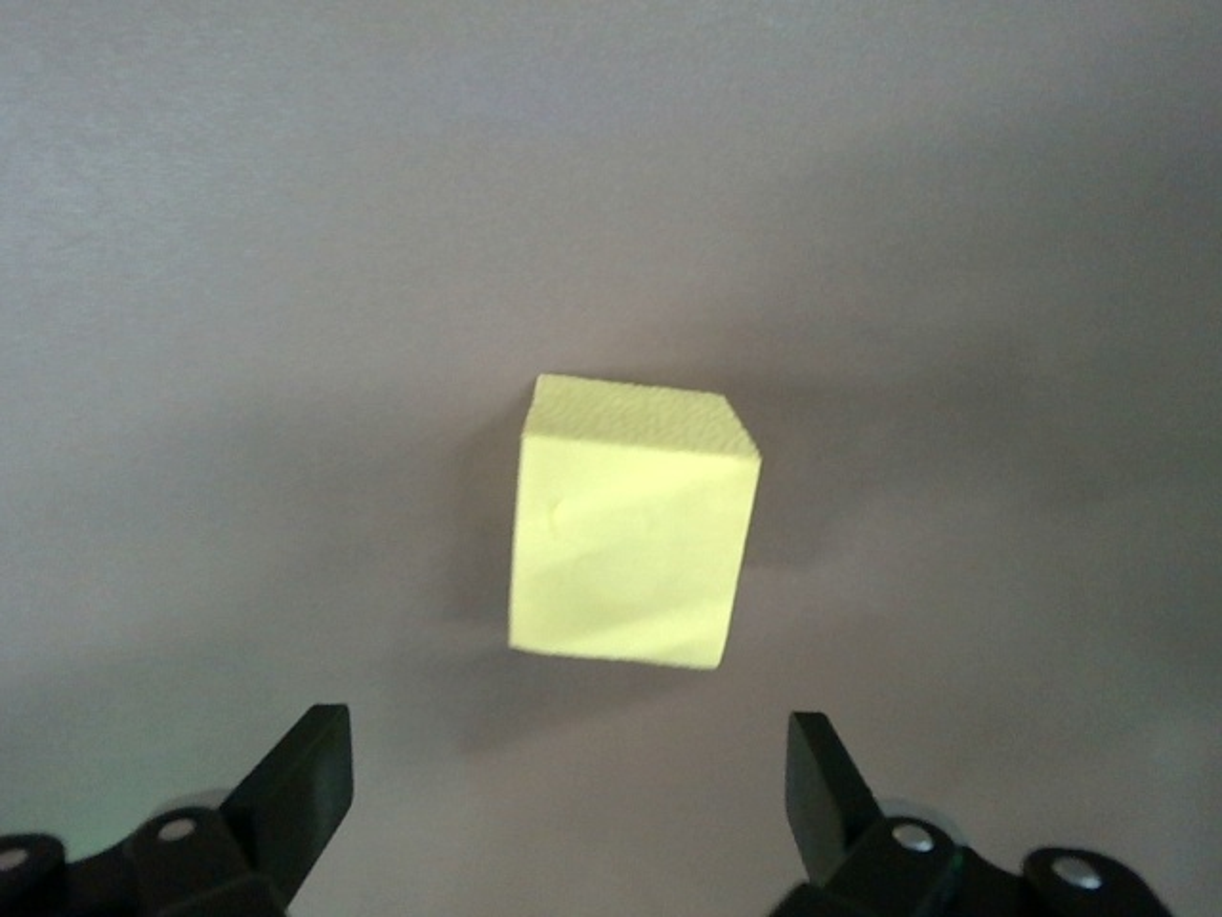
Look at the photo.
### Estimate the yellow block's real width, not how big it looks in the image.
5.9 cm

